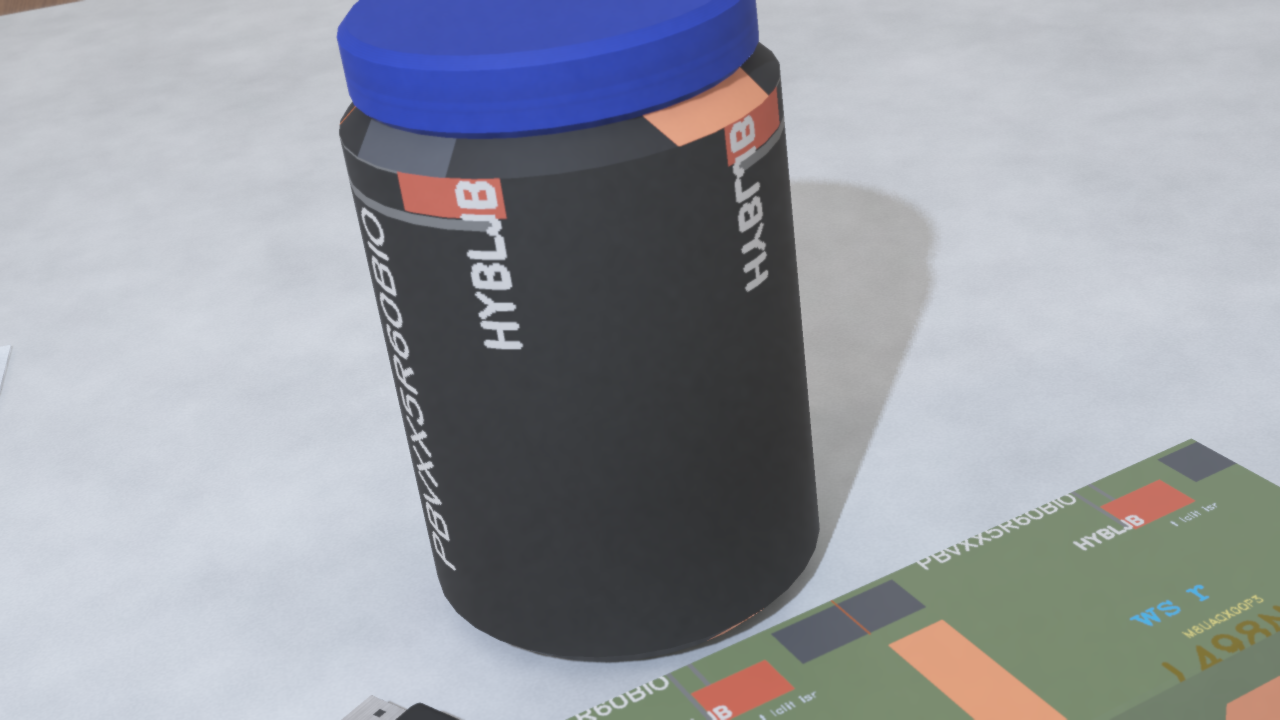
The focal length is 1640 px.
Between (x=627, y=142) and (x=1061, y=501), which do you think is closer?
(x=627, y=142)

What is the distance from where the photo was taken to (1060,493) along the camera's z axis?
36.5 centimetres

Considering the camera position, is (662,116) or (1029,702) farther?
(662,116)

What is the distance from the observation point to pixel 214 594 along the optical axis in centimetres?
37.1

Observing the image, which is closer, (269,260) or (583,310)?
(583,310)

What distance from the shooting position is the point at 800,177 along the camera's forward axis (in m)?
0.542

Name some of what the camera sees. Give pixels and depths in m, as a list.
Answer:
- jar (588, 310): 0.288 m

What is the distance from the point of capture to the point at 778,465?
323mm

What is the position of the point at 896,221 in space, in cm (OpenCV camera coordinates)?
(7.9, -4.2, 50.2)

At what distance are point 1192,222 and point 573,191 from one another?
10.36 inches

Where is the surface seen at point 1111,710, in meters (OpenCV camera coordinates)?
(0.072, 0.053, 0.250)

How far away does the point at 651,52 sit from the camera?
0.275 metres

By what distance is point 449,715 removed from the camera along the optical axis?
310 millimetres

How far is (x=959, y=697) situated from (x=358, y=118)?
0.148 metres

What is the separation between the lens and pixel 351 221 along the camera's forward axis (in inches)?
21.92

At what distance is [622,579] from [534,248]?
0.233 ft

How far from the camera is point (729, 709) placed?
0.856ft

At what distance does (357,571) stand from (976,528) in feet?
0.455
